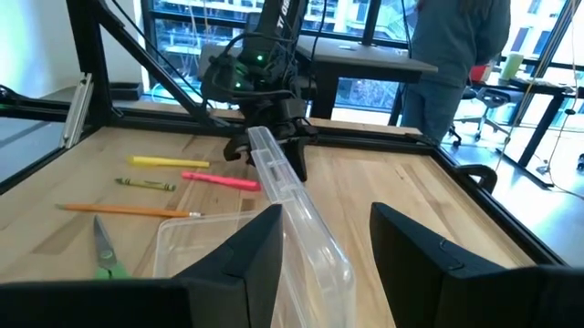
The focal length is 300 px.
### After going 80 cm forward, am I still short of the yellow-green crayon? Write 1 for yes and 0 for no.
0

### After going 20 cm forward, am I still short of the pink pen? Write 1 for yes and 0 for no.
1

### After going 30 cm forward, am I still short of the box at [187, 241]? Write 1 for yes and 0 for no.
0

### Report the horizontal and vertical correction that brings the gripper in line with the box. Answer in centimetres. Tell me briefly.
Just 15 cm left and 16 cm down.

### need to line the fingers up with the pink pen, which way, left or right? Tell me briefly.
Left, I think.

